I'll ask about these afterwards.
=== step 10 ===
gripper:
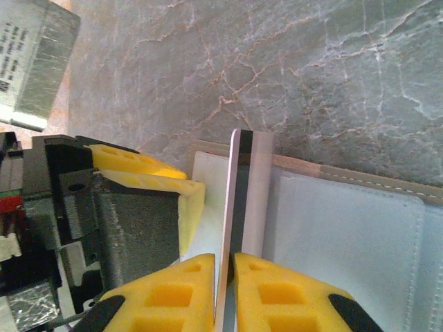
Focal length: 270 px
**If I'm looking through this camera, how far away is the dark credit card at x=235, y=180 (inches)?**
3.9 inches.

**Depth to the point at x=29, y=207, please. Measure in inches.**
3.6 inches.

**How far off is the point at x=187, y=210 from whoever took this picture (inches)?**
5.2 inches.

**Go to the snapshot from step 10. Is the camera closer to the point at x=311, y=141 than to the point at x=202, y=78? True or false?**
True.

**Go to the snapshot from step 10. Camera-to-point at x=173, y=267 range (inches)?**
3.1 inches.

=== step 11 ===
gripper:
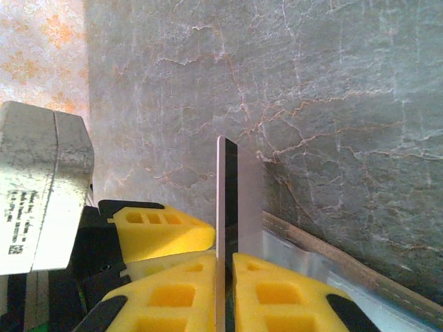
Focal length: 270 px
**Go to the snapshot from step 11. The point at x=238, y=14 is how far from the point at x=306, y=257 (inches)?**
5.1 inches.

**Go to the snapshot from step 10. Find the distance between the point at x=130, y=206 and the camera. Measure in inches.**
4.4 inches.

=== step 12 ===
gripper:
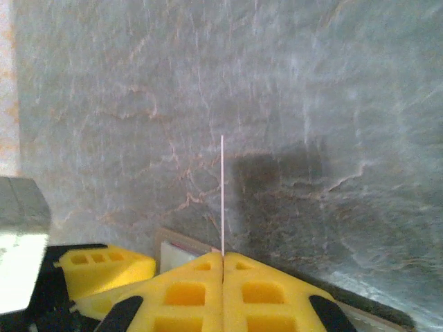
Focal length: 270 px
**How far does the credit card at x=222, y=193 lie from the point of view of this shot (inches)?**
6.1 inches.

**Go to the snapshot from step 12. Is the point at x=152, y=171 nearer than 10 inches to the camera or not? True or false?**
True.

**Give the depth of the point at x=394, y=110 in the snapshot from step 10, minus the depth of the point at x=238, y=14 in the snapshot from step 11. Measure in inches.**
-2.1 inches.

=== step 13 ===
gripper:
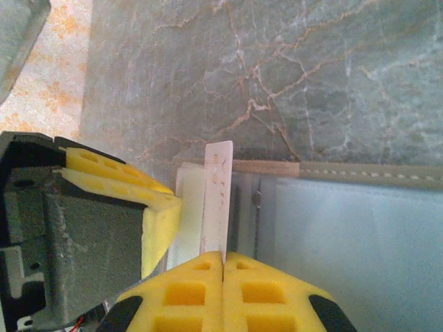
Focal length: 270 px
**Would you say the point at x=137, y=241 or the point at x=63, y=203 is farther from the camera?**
The point at x=137, y=241.

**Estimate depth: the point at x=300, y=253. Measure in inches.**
3.8 inches.

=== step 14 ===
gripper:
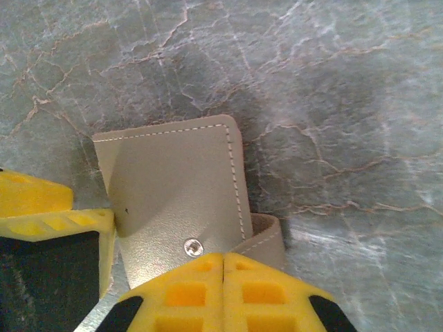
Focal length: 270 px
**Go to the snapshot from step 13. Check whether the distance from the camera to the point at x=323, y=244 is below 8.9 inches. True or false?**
True.

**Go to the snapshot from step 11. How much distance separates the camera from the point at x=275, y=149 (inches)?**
5.3 inches.

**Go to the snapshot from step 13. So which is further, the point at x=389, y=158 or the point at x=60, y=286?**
The point at x=60, y=286.

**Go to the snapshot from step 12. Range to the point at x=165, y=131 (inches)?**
7.3 inches.

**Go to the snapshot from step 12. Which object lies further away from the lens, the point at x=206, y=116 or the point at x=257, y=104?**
The point at x=206, y=116.

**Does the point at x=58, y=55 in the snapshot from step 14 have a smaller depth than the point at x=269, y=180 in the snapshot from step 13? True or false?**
False.

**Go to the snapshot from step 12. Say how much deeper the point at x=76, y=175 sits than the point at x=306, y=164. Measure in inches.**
7.2 inches.

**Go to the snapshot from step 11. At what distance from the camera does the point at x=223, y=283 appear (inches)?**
3.4 inches.

